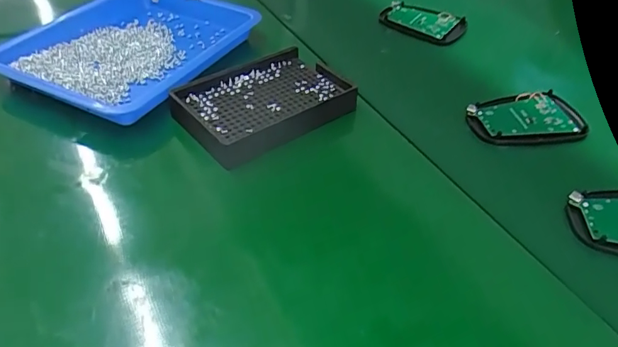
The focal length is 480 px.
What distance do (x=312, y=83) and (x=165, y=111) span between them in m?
0.132

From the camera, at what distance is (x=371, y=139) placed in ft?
1.477

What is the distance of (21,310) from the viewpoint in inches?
10.67

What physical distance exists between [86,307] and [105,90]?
0.217m

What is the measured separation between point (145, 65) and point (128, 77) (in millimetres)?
24

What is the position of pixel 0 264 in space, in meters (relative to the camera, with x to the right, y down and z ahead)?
(-0.194, 0.057, 0.299)

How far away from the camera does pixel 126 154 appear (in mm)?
390

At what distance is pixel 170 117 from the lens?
0.410m

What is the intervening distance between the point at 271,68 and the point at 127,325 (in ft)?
0.882

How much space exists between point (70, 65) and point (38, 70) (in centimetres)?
2.7

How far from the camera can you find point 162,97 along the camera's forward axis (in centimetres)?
40.5

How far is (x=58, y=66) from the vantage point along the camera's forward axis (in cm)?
44.1

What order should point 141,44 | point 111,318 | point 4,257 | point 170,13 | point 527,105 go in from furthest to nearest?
point 170,13 > point 141,44 > point 527,105 > point 4,257 > point 111,318

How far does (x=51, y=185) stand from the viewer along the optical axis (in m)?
0.349

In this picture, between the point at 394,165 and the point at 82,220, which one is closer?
the point at 82,220

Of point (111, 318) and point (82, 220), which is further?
point (82, 220)

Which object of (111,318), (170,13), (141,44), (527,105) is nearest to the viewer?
(111,318)

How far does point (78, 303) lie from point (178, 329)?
0.210 feet

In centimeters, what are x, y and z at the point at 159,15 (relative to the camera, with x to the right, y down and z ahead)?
(-17.1, -18.1, 54.4)

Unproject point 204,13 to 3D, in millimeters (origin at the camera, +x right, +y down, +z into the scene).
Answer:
(-117, -178, 530)

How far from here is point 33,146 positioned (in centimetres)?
39.0

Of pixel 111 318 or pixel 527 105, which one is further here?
pixel 527 105

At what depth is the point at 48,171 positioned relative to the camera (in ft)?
1.173
